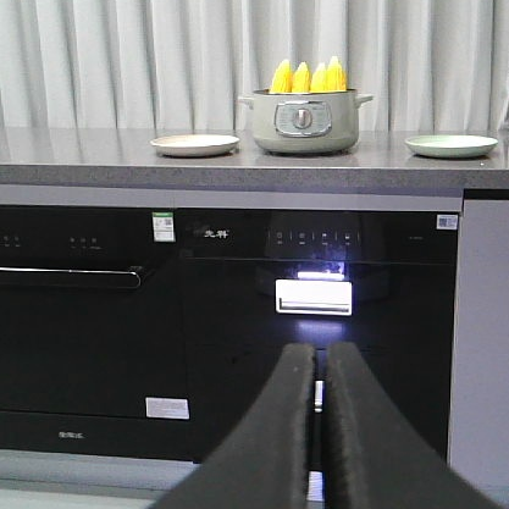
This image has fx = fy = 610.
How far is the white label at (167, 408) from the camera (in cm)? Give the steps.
Actual size ≈ 9.8 cm
Edge pixels: (146, 407), (188, 409)
Size in the image = √((188 - 146)² + (409 - 407)²) = 42 px
Depth = focal length × actual size / size in the image = 610 × 9.8 / 42 = 142.3 cm
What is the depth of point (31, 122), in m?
1.937
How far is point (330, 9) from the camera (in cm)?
170.2
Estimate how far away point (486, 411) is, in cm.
132.2
